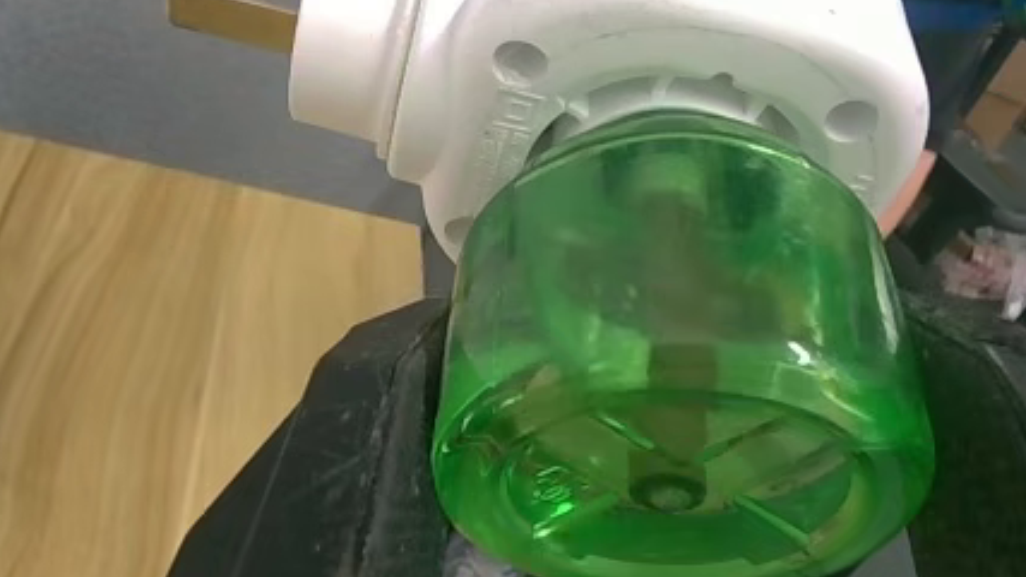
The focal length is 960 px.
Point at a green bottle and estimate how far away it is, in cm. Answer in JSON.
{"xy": [681, 407], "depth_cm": 8.1}
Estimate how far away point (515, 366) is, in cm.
7.7
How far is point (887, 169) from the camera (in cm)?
10.2
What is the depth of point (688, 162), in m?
0.085
